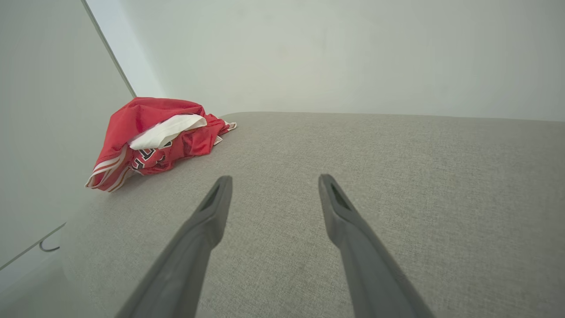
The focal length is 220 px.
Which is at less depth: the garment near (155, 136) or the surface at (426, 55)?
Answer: The garment near (155, 136).
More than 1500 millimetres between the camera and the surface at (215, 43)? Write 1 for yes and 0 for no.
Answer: 0
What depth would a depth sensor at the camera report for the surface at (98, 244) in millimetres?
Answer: About 301 millimetres.
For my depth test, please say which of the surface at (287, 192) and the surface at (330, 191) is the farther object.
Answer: The surface at (287, 192).
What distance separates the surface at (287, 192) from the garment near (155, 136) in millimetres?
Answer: About 240 millimetres.
